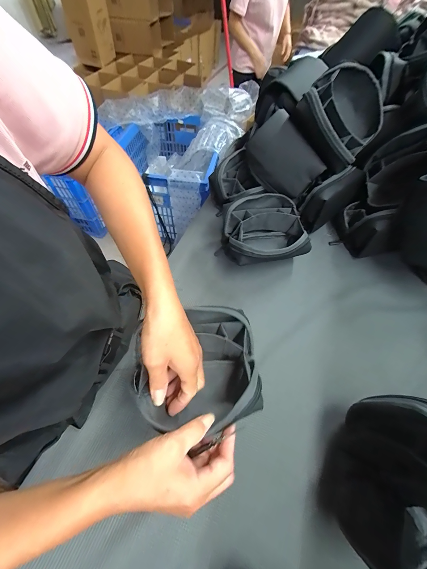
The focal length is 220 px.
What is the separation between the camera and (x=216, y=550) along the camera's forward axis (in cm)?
26.5

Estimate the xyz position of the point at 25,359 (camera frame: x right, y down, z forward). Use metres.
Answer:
(-0.140, 0.055, 0.165)

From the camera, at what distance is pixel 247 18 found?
1.851 metres

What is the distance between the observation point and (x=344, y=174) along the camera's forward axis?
47.8 cm

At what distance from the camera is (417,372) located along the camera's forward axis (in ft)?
1.284

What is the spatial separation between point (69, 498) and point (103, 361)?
148 millimetres

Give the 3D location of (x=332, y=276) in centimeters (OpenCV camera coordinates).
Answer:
(26.2, -1.7, 48.9)

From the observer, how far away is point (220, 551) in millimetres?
264

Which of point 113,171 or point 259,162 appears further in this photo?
point 259,162

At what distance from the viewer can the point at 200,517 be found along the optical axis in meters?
0.287

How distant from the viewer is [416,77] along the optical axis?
0.534 meters

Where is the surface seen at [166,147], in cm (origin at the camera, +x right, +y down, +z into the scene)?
(-44.9, -132.0, 215.0)

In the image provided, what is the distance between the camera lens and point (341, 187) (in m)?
0.481

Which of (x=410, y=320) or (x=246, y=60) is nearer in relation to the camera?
(x=410, y=320)

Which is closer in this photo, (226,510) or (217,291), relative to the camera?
(226,510)

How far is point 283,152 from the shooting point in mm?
476

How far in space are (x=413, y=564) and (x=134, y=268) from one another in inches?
13.61

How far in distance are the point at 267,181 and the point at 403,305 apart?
1.264 ft

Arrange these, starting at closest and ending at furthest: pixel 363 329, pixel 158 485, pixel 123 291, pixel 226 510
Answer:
pixel 158 485, pixel 226 510, pixel 123 291, pixel 363 329

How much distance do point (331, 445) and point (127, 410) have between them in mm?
303

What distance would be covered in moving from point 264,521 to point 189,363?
0.244m

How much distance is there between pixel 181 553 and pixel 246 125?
7.377ft

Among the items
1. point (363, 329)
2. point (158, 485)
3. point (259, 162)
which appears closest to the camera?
point (158, 485)
